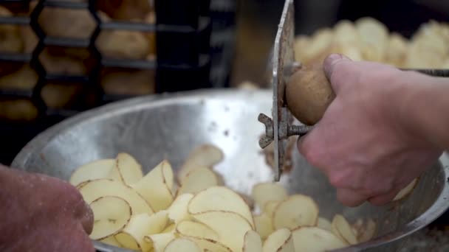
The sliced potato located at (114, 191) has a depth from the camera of 0.838 m.
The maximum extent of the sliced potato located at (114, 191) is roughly 0.068 m.
